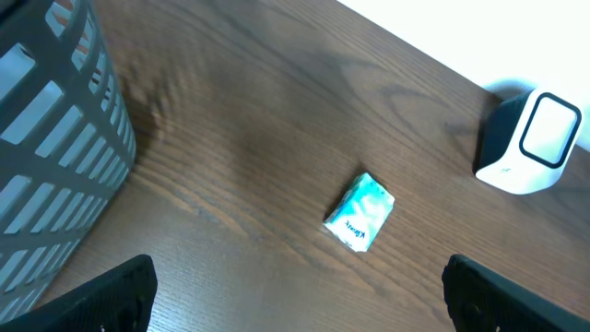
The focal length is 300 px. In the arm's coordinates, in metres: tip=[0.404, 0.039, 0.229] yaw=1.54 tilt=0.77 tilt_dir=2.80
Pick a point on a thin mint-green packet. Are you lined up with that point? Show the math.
Thin mint-green packet: pixel (355, 221)
Spot straight below the gripper: (231, 255)
Error right in the picture: about 0.128 m
Error up in the picture: about 0.037 m
Picture right, in the arm's axes = (cos(yaw), sin(yaw)) = (cos(1.54), sin(1.54)) = (0.031, 1.000)
Picture up, in the arm's axes = (-sin(yaw), cos(yaw)) = (-1.000, 0.031)
Move = error right * picture right + error up * picture up = 0.128 * (0.031, 1.000) + 0.037 * (-1.000, 0.031) = (-0.033, 0.129) m
Goal = tip + move = (0.404, 0.039) + (-0.033, 0.129) = (0.371, 0.168) m
Length of the move = sqrt((-0.033)^2 + 0.129^2) = 0.133 m
Lined up (within 0.02 m)? 0.133 >= 0.02, so no
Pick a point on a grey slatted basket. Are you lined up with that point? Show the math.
Grey slatted basket: pixel (66, 130)
Spot straight below the gripper: (231, 255)
Error right in the picture: about -0.116 m
Error up in the picture: about 0.075 m
Picture right, in the arm's axes = (cos(yaw), sin(yaw)) = (cos(1.54), sin(1.54)) = (0.031, 1.000)
Picture up, in the arm's axes = (-sin(yaw), cos(yaw)) = (-1.000, 0.031)
Move = error right * picture right + error up * picture up = -0.116 * (0.031, 1.000) + 0.075 * (-1.000, 0.031) = (-0.079, -0.114) m
Goal = tip + move = (0.404, 0.039) + (-0.079, -0.114) = (0.325, -0.075) m
Length of the move = sqrt((-0.079)^2 + (-0.114)^2) = 0.139 m
Lined up (within 0.02 m)? 0.139 >= 0.02, so no
